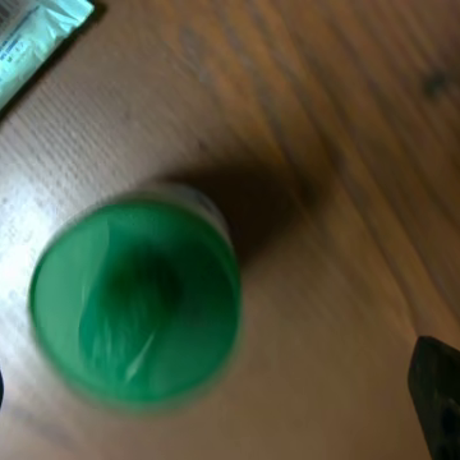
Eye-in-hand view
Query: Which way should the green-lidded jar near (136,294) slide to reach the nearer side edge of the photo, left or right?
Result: left
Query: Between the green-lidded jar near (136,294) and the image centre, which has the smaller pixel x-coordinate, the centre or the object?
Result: the object
